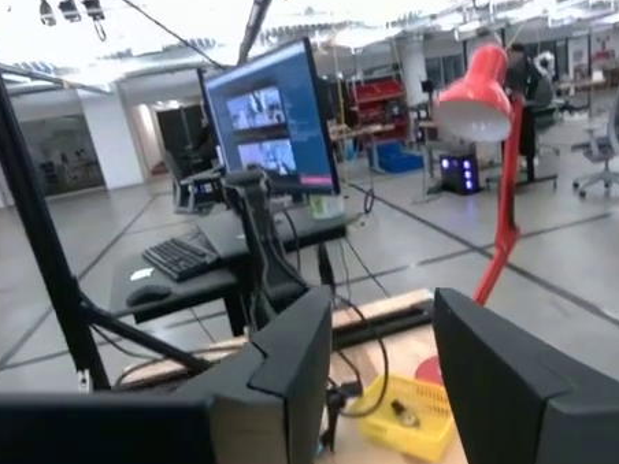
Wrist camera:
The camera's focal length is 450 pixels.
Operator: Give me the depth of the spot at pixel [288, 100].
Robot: It's roughly 126.6 centimeters from the lens.
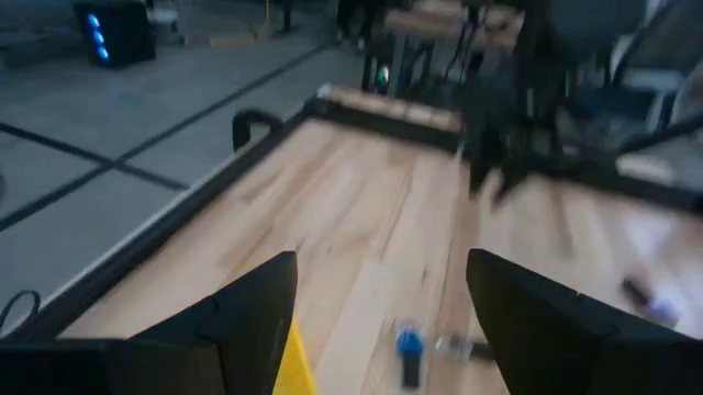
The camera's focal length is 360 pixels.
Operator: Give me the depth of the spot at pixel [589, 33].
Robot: It's roughly 25.3 centimeters from the lens.
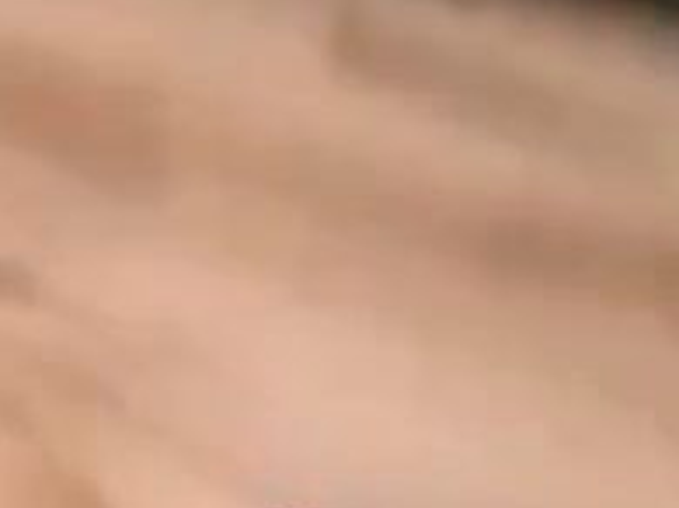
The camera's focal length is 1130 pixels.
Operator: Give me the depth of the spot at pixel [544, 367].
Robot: It's roughly 29.9 centimeters from the lens.
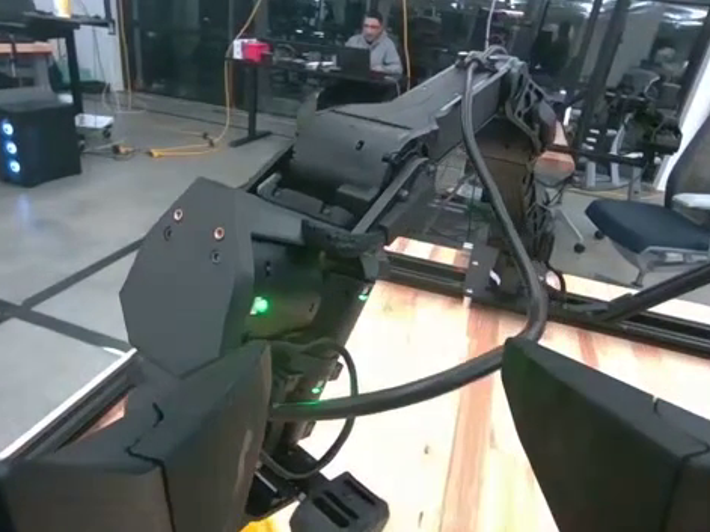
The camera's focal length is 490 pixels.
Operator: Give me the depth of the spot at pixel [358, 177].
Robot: It's roughly 24.7 centimeters from the lens.
